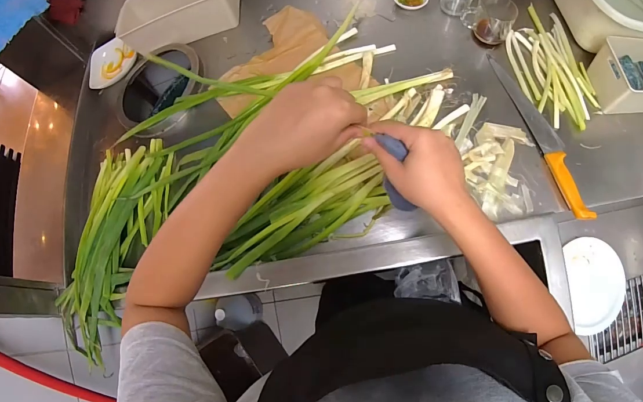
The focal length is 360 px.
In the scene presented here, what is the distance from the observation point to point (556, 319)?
0.308 meters

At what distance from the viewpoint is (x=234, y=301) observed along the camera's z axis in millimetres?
1239

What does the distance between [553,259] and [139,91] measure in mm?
1120

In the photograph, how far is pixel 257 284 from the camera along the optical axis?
1.706ft

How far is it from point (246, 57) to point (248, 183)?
1.577 ft

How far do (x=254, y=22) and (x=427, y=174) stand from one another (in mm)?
582

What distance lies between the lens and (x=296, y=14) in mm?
668

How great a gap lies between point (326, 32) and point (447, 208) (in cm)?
49.0

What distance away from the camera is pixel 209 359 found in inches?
45.10

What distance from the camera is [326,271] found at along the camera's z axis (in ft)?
1.692

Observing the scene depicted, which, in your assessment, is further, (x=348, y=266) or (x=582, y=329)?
(x=582, y=329)

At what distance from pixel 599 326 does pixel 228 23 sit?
108.6cm

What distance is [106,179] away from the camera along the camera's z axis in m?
0.639

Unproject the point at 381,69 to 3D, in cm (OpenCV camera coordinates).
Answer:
(10.4, -24.6, 62.8)

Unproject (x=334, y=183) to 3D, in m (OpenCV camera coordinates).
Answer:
(0.020, -0.027, 0.566)

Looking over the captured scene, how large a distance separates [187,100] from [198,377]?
20.43 inches

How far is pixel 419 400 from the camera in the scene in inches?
8.43

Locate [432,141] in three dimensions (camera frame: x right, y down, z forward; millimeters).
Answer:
(108, -61, 338)

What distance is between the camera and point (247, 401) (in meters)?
0.240
